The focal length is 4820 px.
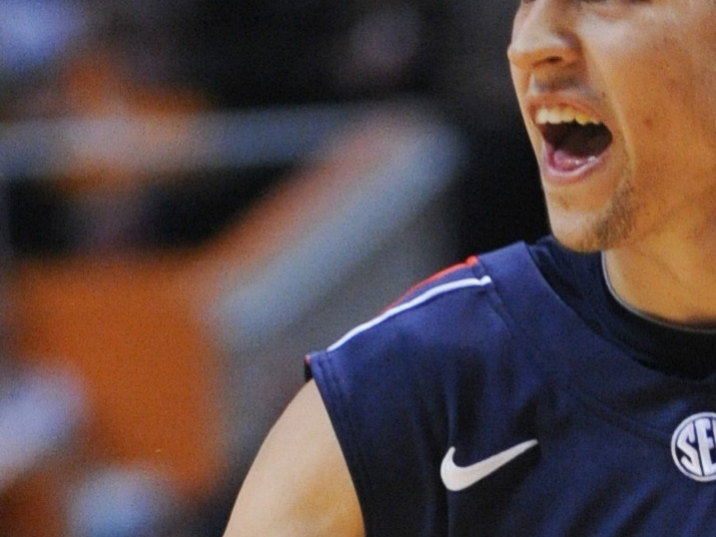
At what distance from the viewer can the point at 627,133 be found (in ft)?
17.6

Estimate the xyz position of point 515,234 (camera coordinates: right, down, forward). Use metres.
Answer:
(0.58, -0.13, 17.60)

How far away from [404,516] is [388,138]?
13.2 meters

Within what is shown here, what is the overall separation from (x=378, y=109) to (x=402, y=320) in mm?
13334

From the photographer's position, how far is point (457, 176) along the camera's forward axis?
1839cm

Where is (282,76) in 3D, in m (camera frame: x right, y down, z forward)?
(-0.31, -0.78, 19.66)

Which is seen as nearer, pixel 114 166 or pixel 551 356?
pixel 551 356

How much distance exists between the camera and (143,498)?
17373 millimetres

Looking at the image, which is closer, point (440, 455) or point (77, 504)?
point (440, 455)

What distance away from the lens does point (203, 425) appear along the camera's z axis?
17981mm

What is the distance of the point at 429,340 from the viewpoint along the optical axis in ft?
18.5

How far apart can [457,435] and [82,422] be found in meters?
13.0

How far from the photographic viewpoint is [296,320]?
1810 cm

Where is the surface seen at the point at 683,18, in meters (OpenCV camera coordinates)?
(0.36, -0.28, 5.36)

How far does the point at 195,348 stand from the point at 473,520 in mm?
12664

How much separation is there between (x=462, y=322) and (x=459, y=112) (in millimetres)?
13018

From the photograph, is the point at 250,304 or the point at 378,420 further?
the point at 250,304

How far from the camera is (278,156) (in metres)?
19.2

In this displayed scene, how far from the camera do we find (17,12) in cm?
2022

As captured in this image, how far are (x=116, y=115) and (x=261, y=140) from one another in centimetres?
59

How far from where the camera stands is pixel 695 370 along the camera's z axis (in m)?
5.57
